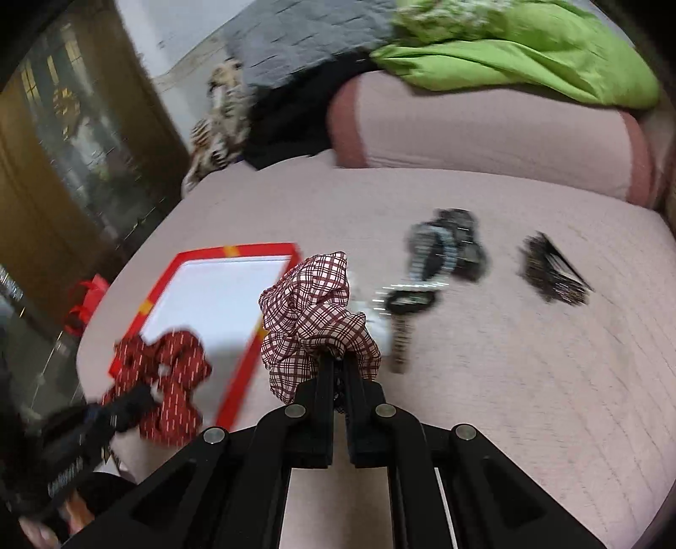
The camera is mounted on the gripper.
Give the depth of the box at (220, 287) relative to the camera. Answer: Close to 0.363 m.
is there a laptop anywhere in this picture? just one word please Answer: no
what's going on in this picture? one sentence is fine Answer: a black gripper is holding a plaid scrunchie above a pale pink cushioned seat, with a red-framed white board, another scrunchie and some dark hair accessories around it.
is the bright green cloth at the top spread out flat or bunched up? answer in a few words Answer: bunched up in a heap
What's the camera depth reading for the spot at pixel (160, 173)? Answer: Somewhere near 0.920 m.
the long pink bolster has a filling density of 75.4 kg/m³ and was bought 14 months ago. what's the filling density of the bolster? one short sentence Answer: the bolster's filling density is 75.4 kg/m³.
